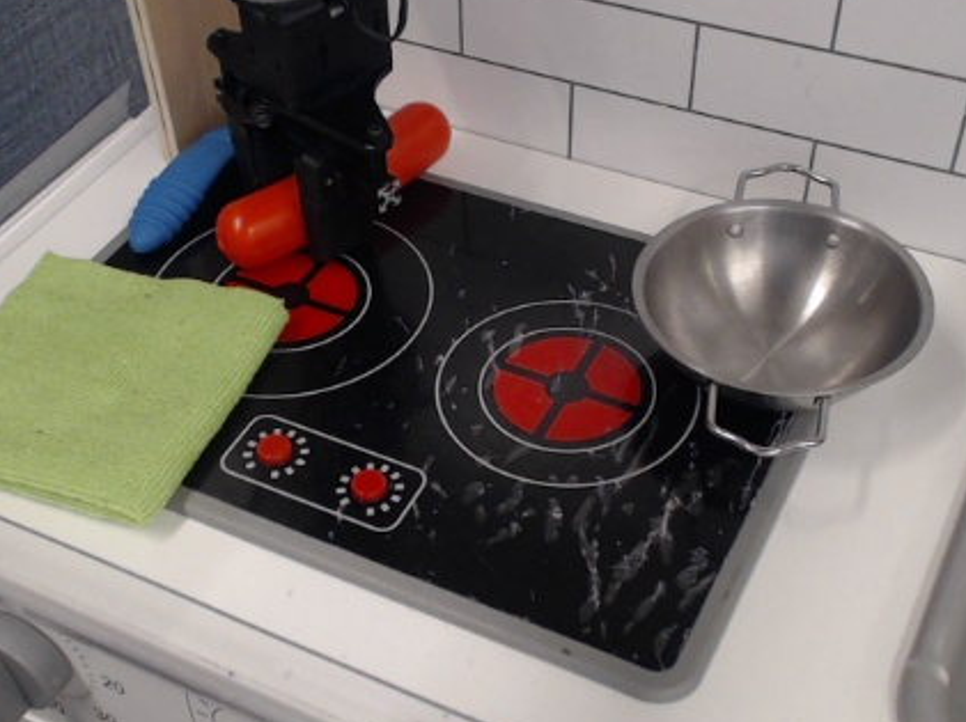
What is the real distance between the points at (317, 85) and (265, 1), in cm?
4.1
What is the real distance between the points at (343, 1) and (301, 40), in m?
0.020
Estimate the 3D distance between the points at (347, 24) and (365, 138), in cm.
4.5
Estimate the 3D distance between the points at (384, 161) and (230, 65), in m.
0.079
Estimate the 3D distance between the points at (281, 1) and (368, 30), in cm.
4.4
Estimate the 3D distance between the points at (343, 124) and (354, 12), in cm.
4.1
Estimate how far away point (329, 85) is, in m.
0.499
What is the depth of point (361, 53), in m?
0.501
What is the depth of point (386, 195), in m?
0.495
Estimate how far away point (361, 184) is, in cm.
49.8
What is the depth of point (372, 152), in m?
0.485
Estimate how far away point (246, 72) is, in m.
0.513
